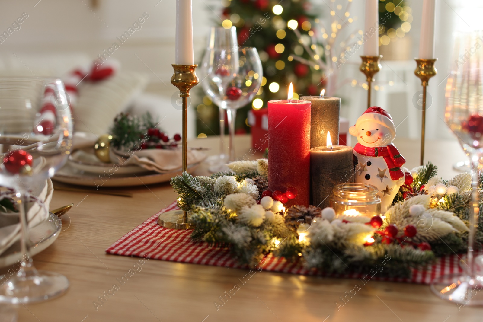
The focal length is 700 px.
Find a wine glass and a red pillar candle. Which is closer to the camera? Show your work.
Wine glass: pixel (230, 45), depth ≈ 119.2 cm
Red pillar candle: pixel (290, 148), depth ≈ 84.0 cm
Compare the depths: 84.0 < 119.2
Closer: red pillar candle
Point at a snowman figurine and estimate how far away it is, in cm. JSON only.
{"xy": [378, 154], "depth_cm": 86.2}
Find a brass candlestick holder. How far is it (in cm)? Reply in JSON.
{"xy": [185, 87], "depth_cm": 87.7}
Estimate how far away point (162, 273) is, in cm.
76.2
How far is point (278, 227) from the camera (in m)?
0.794
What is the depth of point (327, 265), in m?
0.743
